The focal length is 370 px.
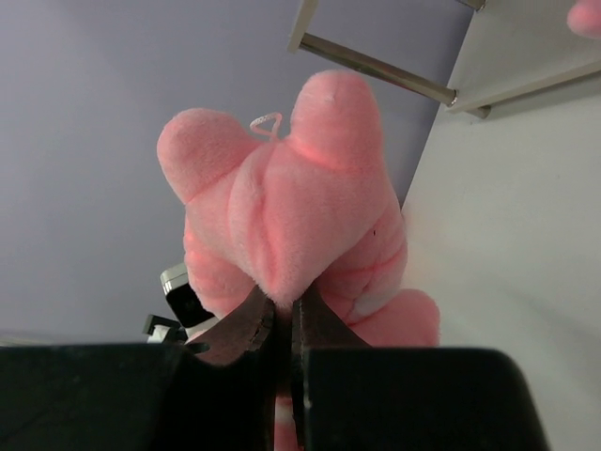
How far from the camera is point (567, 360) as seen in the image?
1.191 feet

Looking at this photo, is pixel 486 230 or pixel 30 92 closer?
pixel 486 230

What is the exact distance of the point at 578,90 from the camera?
44.5 cm

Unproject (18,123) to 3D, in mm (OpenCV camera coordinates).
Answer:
(-554, -204, 715)

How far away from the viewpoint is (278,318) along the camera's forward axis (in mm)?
100

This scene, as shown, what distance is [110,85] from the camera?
2.352 ft

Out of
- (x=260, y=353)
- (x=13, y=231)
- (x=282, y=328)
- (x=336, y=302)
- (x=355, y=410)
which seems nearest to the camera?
(x=355, y=410)

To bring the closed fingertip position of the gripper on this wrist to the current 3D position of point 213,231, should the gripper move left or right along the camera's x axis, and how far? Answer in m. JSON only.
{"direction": "left", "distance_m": 0.024}

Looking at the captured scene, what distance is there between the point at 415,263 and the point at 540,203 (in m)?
0.281

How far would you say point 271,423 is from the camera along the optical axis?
0.081 metres

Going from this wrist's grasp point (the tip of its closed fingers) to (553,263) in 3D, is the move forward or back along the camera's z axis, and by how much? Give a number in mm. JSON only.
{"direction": "forward", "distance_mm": 261}

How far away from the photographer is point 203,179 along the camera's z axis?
123 mm

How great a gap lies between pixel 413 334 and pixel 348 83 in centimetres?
9.5

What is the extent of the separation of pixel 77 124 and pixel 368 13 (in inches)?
24.43

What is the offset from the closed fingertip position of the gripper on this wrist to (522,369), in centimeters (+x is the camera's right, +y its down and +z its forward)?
(25.0, 13.8, 26.0)

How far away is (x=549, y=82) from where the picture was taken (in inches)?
16.41

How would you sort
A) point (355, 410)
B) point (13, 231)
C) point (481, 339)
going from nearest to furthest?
point (355, 410), point (481, 339), point (13, 231)

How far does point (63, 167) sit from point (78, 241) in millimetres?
157

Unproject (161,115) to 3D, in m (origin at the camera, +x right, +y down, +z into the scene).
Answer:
(-0.284, -0.227, 0.740)

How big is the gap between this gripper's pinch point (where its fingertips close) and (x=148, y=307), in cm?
78.4

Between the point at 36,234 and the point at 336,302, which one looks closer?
the point at 336,302

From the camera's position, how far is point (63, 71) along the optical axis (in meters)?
0.701

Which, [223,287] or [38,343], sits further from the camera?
[38,343]

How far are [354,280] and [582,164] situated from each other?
1.361ft

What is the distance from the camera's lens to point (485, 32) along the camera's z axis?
1.856ft

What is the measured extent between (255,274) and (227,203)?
0.082 ft

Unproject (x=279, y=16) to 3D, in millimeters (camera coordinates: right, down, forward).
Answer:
(-45, -414, 721)
